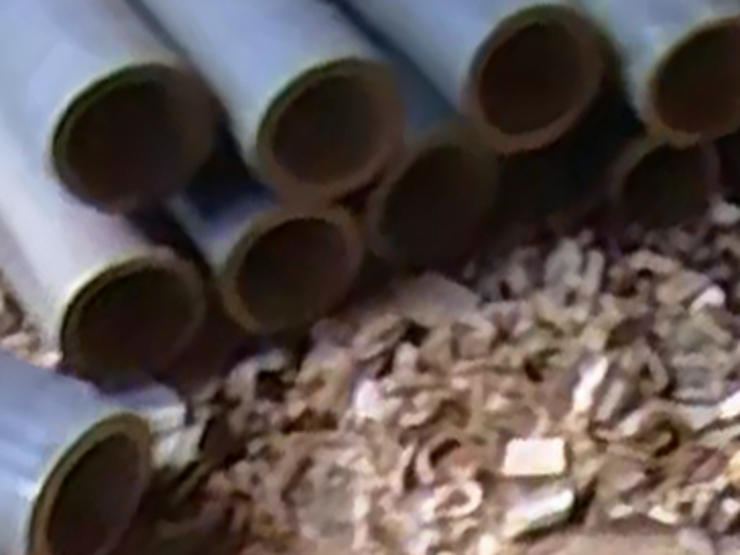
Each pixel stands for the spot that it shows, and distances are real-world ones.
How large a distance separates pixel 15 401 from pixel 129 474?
0.053 meters

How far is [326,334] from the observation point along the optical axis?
0.735 metres

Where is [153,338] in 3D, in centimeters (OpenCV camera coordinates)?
(-9.4, 2.7, 72.2)

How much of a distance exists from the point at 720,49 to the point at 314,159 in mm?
180

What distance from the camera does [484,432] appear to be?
2.297 feet

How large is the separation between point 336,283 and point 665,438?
16.3 cm

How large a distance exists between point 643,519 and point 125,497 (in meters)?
0.213

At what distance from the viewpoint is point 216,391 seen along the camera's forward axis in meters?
0.731

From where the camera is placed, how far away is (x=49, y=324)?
0.725 meters

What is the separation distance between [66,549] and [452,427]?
0.169 meters

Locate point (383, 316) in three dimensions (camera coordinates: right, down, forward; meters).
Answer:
(0.006, 0.017, 0.732)

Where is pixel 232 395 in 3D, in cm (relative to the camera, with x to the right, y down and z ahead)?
(-6.0, 5.3, 73.1)

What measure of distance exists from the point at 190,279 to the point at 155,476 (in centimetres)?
9.2

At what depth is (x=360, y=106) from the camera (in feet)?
2.244

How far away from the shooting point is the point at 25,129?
727mm

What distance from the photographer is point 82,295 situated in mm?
708

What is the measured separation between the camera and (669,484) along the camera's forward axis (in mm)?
668

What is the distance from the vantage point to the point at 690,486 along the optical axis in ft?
2.192
